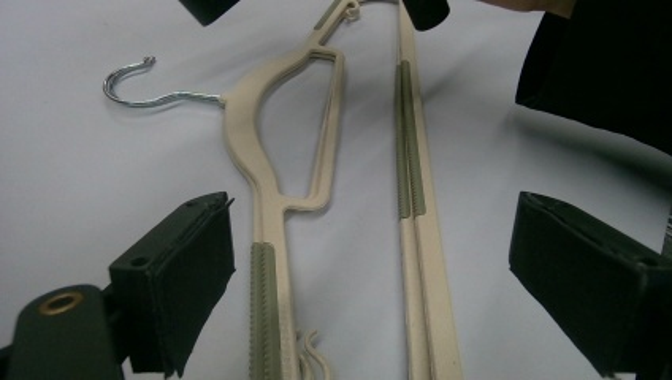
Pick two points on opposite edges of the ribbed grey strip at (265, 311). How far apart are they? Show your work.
Real size ~ 1.1 cm
Opposite edges: (251, 311), (276, 311)
Apparent size = 276 - 251 = 25 px
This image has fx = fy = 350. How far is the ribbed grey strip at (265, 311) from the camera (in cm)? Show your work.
Depth = focal length * real size / apparent size = 350 * 1.1 / 25 = 15.4 cm
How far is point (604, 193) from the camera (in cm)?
21.3
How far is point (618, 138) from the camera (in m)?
0.25
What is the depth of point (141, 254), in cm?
6.5
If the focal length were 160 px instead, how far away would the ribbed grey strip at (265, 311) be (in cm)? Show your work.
Depth = focal length * real size / apparent size = 160 * 1.1 / 25 = 7.0 cm
